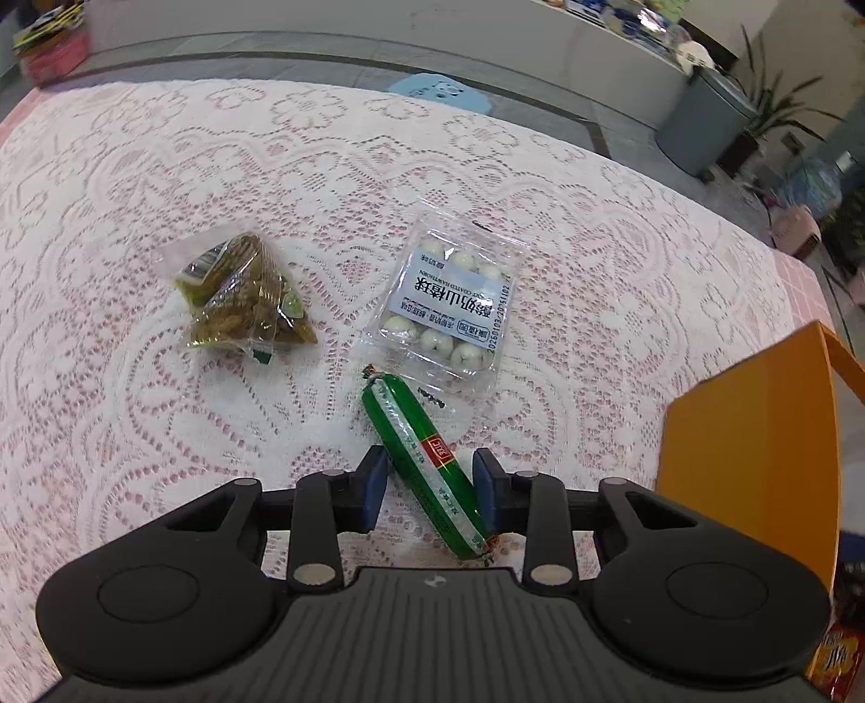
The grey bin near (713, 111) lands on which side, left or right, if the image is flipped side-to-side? left
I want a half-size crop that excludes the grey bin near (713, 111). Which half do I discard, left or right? right
